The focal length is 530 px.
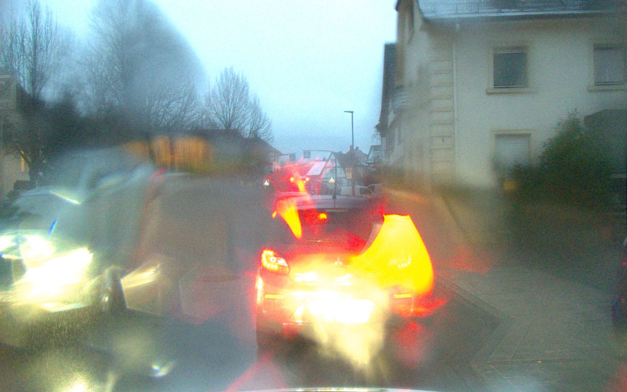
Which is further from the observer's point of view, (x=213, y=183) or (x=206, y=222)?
(x=213, y=183)

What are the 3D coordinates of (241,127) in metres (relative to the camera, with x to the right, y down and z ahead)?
(-6.61, -5.28, 45.04)

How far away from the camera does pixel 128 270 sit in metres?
7.30

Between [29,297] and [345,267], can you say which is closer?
[345,267]

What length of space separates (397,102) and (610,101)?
1067 centimetres

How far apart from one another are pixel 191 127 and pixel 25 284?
81.6ft

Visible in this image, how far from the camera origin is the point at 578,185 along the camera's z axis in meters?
14.4

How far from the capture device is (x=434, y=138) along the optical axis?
16.7 meters

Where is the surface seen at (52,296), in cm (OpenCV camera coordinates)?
(-307, 114, 608)

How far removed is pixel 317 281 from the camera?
16.0ft

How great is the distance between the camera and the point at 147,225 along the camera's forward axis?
7728mm

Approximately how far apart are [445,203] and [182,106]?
21.1 meters

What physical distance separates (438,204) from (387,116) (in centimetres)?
1662

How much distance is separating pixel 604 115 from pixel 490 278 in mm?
9472

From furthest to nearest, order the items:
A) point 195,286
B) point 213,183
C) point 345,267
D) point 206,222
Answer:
point 213,183
point 206,222
point 195,286
point 345,267

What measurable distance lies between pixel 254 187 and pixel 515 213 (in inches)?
2288

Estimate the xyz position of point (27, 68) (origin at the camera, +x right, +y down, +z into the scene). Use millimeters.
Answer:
(-6776, -2769, 12287)

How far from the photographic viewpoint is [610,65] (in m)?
16.7

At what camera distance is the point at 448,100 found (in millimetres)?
16652

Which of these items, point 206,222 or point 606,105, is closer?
point 606,105

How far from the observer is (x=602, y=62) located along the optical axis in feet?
54.9

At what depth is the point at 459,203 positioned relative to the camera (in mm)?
16532

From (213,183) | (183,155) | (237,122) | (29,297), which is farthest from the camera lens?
(213,183)
